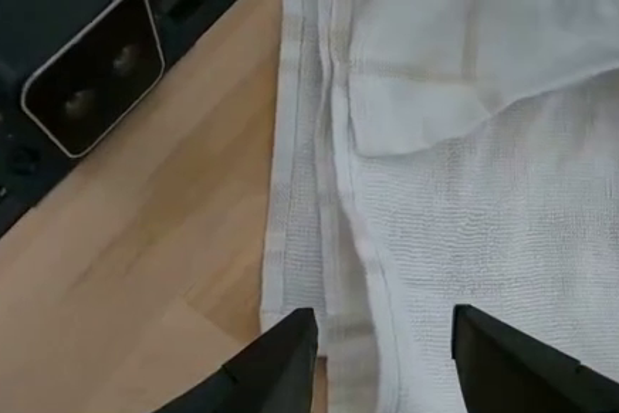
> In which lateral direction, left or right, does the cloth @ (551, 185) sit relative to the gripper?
right
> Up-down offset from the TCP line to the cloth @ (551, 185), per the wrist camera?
1.3 cm up
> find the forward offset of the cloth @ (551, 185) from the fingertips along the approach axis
10.4 cm
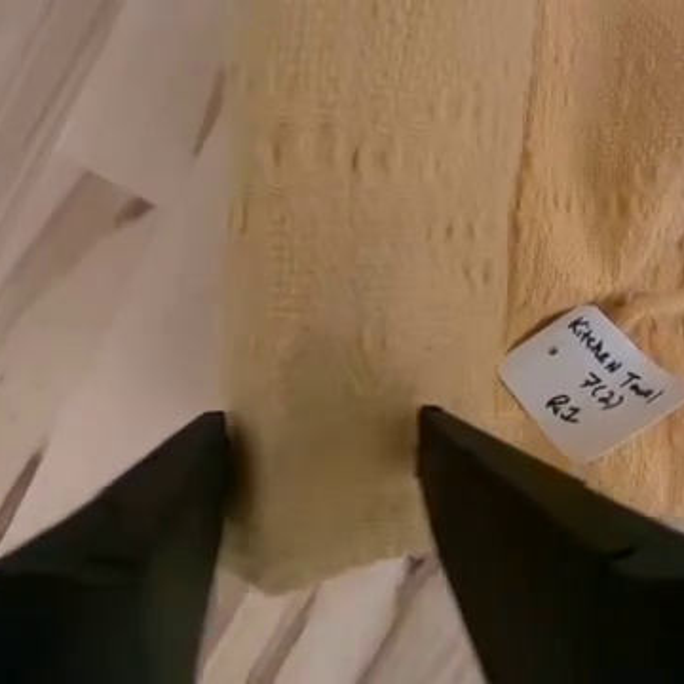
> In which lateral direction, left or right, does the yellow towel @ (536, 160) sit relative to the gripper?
right
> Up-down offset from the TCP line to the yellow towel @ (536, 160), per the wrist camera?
4.3 cm up
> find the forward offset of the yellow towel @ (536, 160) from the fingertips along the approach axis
9.4 cm
